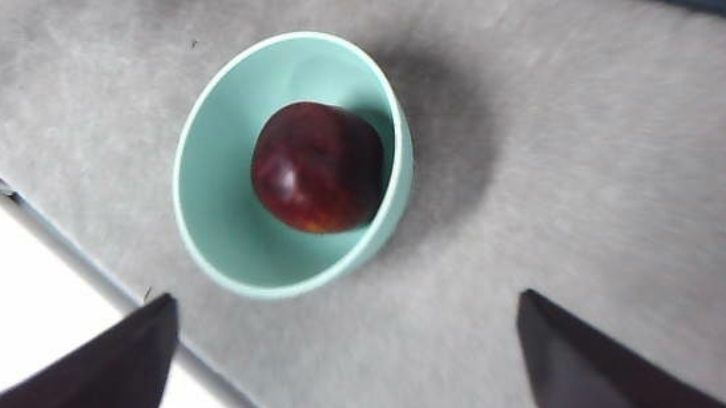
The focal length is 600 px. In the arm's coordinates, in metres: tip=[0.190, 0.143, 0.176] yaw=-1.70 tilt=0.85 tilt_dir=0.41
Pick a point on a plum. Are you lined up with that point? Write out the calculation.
Plum: pixel (315, 166)
Spot straight below the gripper: (532, 343)
Error right in the image ≈ -0.067 m
Error up in the image ≈ 0.069 m
Image right, in the arm's axes = (cos(yaw), sin(yaw)) = (cos(-1.70), sin(-1.70)) = (-0.129, -0.992)
Image up, in the arm's axes = (-sin(yaw), cos(yaw)) = (0.992, -0.129)
Move = error right × image right + error up × image up = -0.067 × (-0.129, -0.992) + 0.069 × (0.992, -0.129) = (0.077, 0.058) m
New position = tip + move = (0.190, 0.143) + (0.077, 0.058) = (0.267, 0.201) m
Distance to move = √(0.077² + 0.058²) = 0.096 m
Lined up (within 0.02 m)? 0.096 ≥ 0.02, so no
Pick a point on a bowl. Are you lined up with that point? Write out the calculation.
Bowl: pixel (208, 217)
Spot straight below the gripper: (532, 343)
Error right in the image ≈ -0.135 m
Error up in the image ≈ 0.057 m
Image right, in the arm's axes = (cos(yaw), sin(yaw)) = (cos(-1.70), sin(-1.70)) = (-0.129, -0.992)
Image up, in the arm's axes = (-sin(yaw), cos(yaw)) = (0.992, -0.129)
Move = error right × image right + error up × image up = -0.135 × (-0.129, -0.992) + 0.057 × (0.992, -0.129) = (0.074, 0.127) m
New position = tip + move = (0.190, 0.143) + (0.074, 0.127) = (0.264, 0.270) m
Distance to move = √(0.074² + 0.127²) = 0.147 m
Lined up (within 0.02 m)? 0.147 ≥ 0.02, so no
